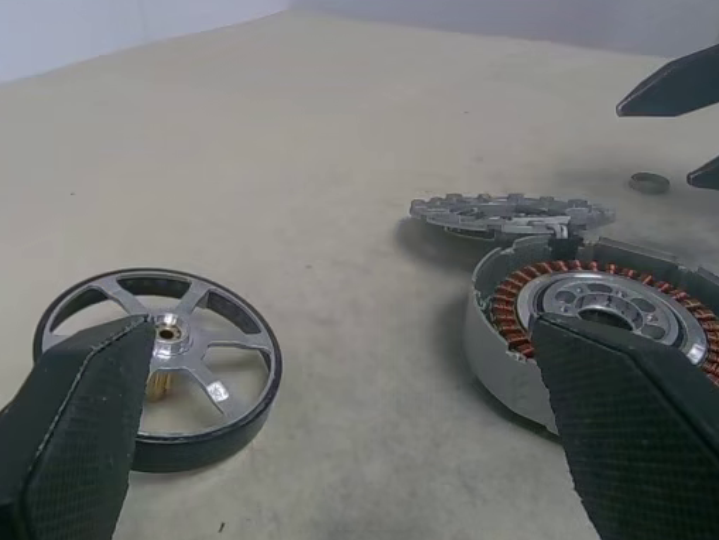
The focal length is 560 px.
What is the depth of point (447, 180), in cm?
35.8
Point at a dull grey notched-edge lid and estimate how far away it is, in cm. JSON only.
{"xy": [513, 221], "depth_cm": 26.2}
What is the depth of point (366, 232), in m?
0.31
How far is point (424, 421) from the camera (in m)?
0.20
